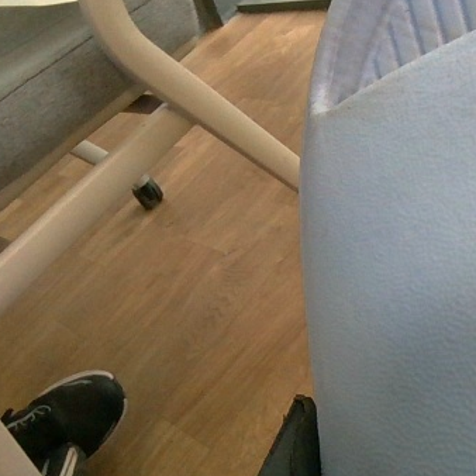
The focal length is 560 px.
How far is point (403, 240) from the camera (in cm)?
6.7
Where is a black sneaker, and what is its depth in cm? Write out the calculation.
Position in the image: (69, 410)
Edges: (52, 386), (92, 454)
Size in pixels = sqrt((92 - 52)^2 + (454 - 386)^2) = 79 px
Physical size ≈ 9.5 cm
Depth = focal length * physical size / size in pixels = 560 * 9.5 / 79 = 67.3 cm
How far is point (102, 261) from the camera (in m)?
0.994
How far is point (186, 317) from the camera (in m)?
0.824
